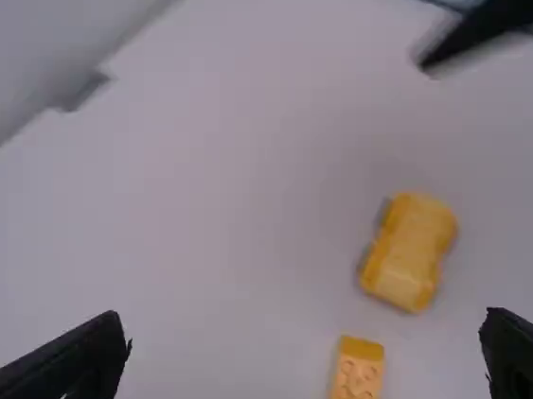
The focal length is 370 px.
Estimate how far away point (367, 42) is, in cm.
45.2
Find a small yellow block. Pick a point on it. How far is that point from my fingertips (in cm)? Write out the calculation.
Where the fingertips would meet: pixel (305, 330), depth ≈ 9.5 cm
Small yellow block: pixel (359, 367), depth ≈ 26.1 cm
Ahead = object depth − fingertip depth = 26.1 − 9.5 = 16.6 cm
Right of the fingertips ≈ 3.9 cm
Down from the fingertips ≈ 8.7 cm
Straight-line distance = √(ahead² + right² + down²) = √(16.6² + 3.9² + 8.7²) = 19.1 cm
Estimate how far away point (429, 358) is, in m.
0.28
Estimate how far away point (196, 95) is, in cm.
41.4
